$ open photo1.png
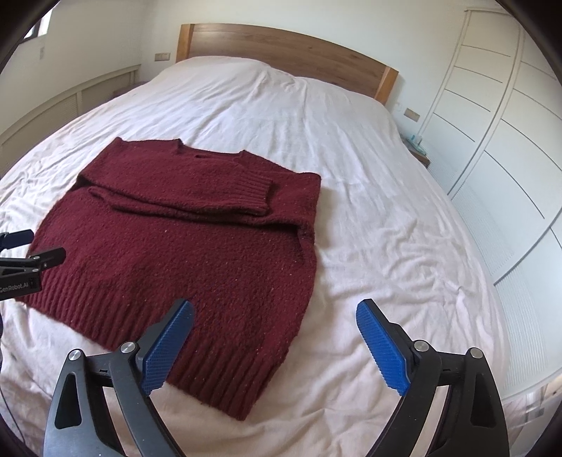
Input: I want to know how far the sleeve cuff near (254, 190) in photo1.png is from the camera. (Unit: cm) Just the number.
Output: 36.5
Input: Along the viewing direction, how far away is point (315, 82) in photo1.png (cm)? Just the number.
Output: 115.3
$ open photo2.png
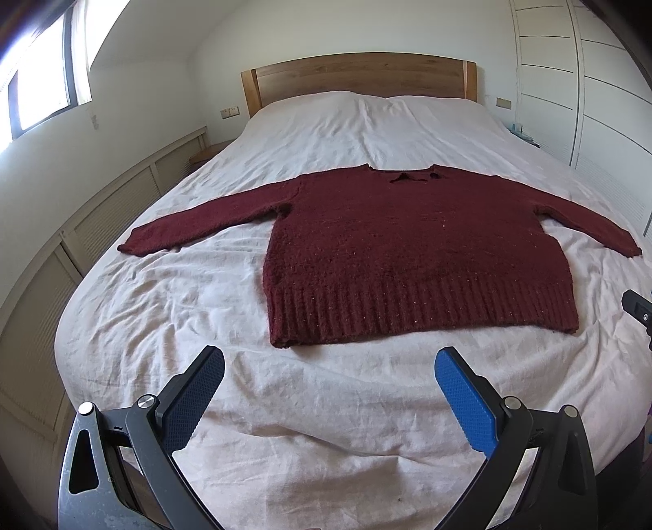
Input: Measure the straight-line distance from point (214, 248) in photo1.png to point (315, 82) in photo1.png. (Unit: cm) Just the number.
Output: 140.5
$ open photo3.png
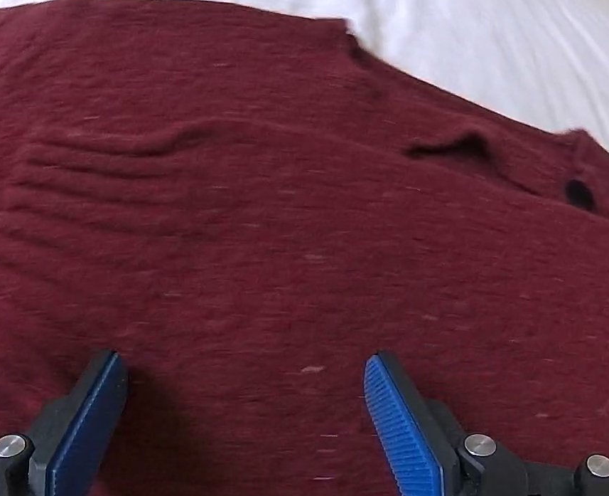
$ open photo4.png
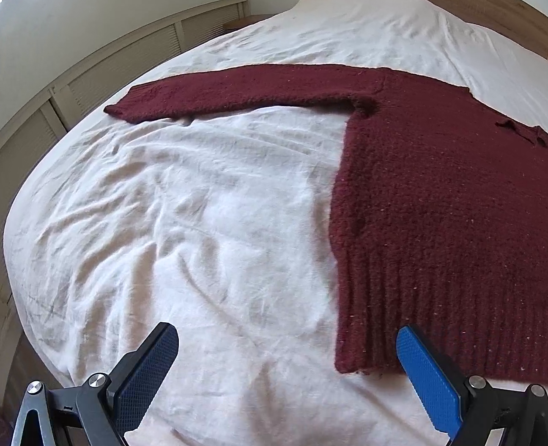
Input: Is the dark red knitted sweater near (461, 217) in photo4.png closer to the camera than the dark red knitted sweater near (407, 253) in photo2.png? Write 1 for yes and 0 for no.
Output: 1
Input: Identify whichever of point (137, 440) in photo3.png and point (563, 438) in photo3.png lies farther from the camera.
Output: point (563, 438) in photo3.png
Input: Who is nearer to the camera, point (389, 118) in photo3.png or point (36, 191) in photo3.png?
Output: point (36, 191) in photo3.png
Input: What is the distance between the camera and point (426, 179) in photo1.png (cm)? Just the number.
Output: 73.4
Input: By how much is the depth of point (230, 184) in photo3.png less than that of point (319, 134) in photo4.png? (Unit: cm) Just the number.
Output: 11.2
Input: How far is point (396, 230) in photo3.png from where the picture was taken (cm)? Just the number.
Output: 15.0
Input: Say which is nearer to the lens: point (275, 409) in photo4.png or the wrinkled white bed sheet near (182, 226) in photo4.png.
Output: point (275, 409) in photo4.png
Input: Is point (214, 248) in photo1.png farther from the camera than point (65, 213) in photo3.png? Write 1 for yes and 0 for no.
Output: 1
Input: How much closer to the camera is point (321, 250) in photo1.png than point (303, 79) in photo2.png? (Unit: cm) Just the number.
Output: 97.5
